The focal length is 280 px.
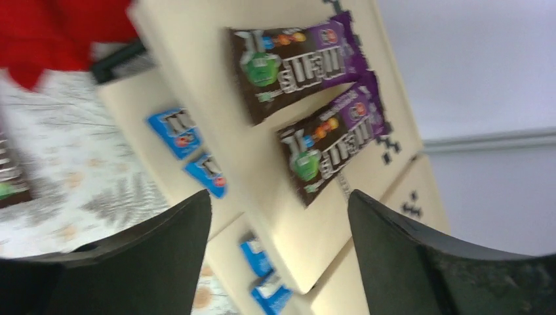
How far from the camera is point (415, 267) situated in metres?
0.074

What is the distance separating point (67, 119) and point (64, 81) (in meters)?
0.043

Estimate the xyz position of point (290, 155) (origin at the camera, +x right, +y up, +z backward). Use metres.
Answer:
(0.007, 0.004, -0.206)

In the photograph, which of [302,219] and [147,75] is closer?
[302,219]

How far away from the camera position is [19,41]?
0.261 metres

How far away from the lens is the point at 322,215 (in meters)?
0.233

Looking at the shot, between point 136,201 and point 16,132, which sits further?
point 136,201

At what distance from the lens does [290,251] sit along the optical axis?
0.210 m

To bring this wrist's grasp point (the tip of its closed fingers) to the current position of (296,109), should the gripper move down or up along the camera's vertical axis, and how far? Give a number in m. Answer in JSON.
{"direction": "up", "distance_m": 0.058}

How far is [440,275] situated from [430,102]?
62.2 centimetres

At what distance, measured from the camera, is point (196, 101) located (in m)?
0.173

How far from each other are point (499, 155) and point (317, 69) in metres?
0.590

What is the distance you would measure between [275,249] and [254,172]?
0.060 meters

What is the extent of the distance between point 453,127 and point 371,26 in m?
0.468

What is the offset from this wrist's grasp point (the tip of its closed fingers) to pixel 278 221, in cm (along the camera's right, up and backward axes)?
(0.0, -2.5, -5.5)

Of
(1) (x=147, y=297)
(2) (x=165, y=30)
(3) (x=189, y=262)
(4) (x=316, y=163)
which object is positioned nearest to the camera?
(1) (x=147, y=297)

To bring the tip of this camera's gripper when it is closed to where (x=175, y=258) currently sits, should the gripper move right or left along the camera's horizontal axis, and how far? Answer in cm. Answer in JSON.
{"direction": "left", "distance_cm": 3.6}

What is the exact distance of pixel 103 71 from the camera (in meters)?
0.319

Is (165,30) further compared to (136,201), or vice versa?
(136,201)

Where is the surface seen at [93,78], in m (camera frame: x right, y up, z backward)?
(-0.222, 0.098, -0.333)

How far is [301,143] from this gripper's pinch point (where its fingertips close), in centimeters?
6.9

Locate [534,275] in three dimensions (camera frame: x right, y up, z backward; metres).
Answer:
(0.039, -0.017, -0.043)

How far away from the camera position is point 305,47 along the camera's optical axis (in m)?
0.210

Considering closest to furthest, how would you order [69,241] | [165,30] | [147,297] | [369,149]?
[147,297] < [165,30] < [369,149] < [69,241]

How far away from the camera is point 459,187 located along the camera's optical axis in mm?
631

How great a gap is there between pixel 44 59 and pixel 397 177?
393mm

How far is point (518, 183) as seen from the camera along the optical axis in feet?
1.817
